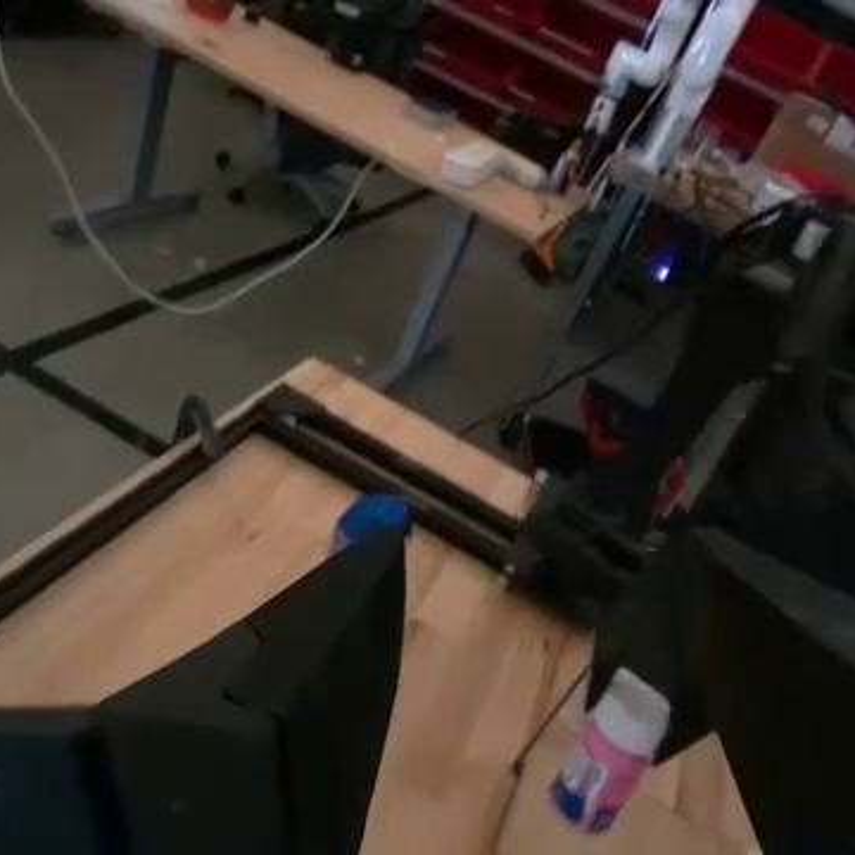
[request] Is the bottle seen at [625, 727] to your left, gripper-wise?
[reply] no
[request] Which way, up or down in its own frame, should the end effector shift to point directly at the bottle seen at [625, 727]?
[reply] down
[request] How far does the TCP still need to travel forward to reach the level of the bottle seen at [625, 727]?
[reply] 21.7 cm
